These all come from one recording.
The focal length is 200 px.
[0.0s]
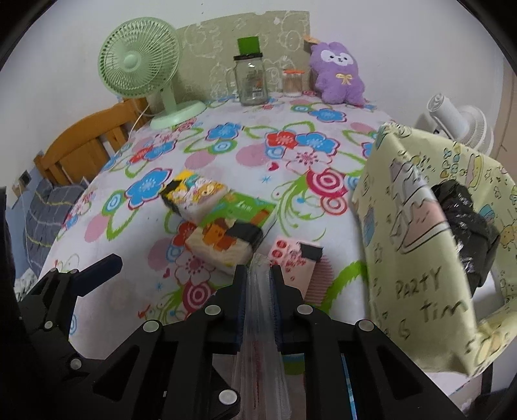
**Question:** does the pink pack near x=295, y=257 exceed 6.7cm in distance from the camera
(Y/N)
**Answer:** Y

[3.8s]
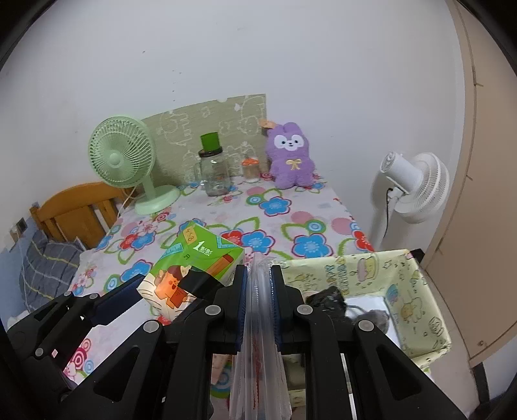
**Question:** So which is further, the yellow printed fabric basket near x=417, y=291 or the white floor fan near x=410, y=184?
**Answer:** the white floor fan

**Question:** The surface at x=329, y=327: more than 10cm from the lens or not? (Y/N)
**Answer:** N

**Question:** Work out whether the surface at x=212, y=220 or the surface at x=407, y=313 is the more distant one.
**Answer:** the surface at x=212, y=220

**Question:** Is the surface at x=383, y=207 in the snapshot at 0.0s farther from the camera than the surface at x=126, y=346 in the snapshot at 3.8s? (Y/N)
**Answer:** Y

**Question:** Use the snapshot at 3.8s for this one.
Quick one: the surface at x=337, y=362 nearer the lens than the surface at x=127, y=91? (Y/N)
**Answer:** Y

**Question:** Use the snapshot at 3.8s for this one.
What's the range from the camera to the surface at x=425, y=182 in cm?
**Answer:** roughly 49.3cm

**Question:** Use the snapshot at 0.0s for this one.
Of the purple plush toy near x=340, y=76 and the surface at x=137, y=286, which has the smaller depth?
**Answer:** the surface at x=137, y=286

